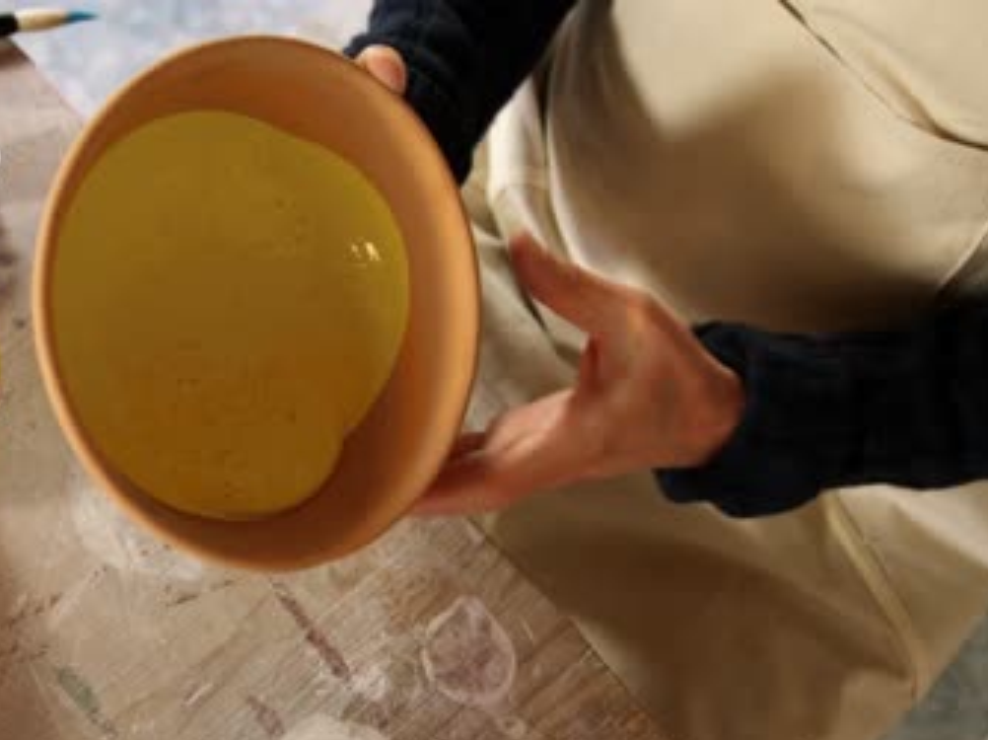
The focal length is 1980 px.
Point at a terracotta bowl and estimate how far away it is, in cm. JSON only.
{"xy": [430, 330], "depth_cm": 80.9}
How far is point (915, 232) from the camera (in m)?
0.919
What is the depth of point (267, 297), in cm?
85.6
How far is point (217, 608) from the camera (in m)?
0.900
